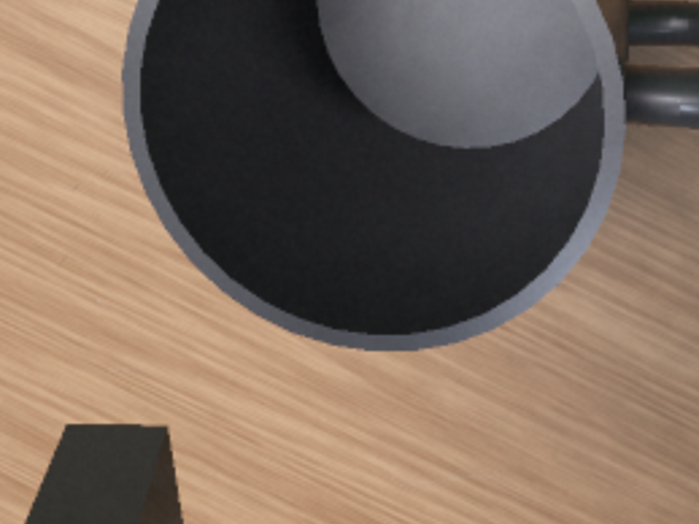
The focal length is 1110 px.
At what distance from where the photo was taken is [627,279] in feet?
0.922

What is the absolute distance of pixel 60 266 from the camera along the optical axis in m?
0.321

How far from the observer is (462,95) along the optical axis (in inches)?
10.57

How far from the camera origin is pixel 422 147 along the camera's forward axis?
0.271 metres

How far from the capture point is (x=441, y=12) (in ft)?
0.858

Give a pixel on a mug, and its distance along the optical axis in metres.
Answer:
[416,85], 0.270 metres
